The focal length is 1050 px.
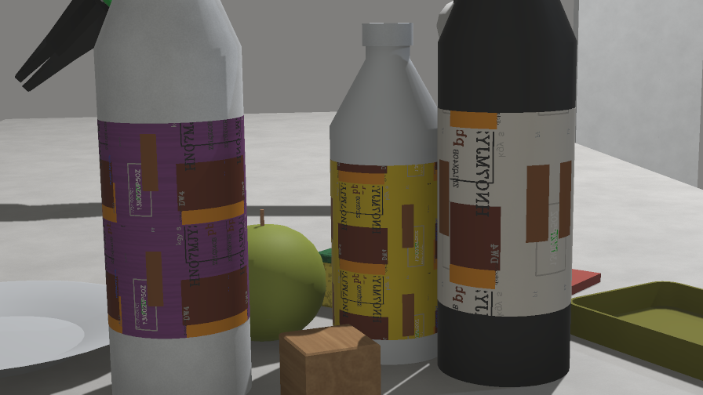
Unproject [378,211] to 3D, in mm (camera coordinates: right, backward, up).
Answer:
(15, -596, -8)

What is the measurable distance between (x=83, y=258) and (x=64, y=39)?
1.106ft

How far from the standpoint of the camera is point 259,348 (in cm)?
64.4

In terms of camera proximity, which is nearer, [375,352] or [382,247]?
[375,352]

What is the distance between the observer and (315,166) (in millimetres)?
1439

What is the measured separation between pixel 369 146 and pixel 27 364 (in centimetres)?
22.2

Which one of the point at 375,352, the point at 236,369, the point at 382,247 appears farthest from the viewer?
the point at 382,247

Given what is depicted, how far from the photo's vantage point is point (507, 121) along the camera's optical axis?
0.546m

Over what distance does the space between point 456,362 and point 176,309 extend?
16.0 cm

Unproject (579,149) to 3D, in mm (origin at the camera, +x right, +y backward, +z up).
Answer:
(346, -1587, 73)

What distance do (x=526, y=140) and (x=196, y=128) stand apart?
17.1 cm

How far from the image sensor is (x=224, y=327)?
54.4 cm

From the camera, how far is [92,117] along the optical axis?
2.217 metres

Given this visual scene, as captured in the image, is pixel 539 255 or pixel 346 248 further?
pixel 346 248

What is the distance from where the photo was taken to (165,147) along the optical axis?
51.6 cm

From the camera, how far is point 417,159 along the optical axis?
1.947 ft

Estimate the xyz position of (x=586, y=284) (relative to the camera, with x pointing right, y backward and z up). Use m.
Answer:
(0.174, -0.775, -0.065)

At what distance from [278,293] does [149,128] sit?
6.04 inches

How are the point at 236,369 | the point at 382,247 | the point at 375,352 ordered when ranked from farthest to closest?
the point at 382,247, the point at 236,369, the point at 375,352

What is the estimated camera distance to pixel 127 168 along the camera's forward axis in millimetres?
522

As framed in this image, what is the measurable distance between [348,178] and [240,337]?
11.3cm

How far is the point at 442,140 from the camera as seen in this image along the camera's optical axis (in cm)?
57.4
